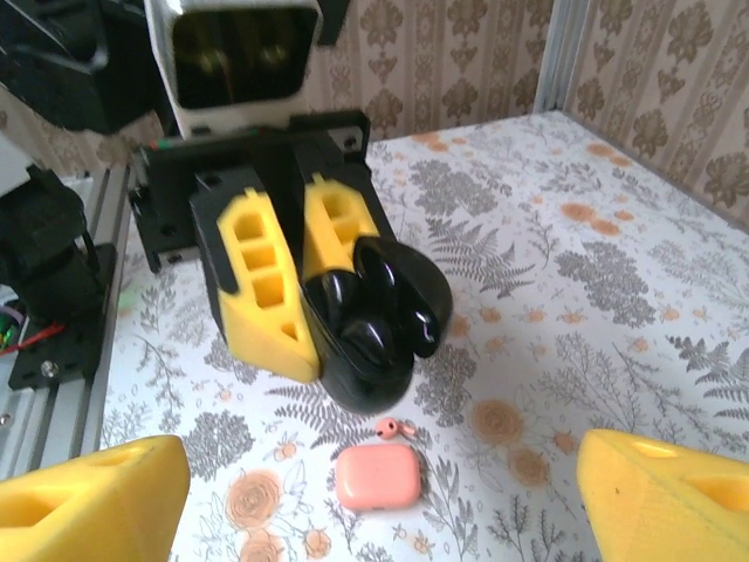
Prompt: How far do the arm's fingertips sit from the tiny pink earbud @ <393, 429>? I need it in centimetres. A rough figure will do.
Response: Roughly 27 centimeters.

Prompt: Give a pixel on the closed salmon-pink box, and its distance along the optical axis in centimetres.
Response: <377, 478>, 32 centimeters

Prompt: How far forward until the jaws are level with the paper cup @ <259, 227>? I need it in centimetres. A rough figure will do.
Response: Not in frame.

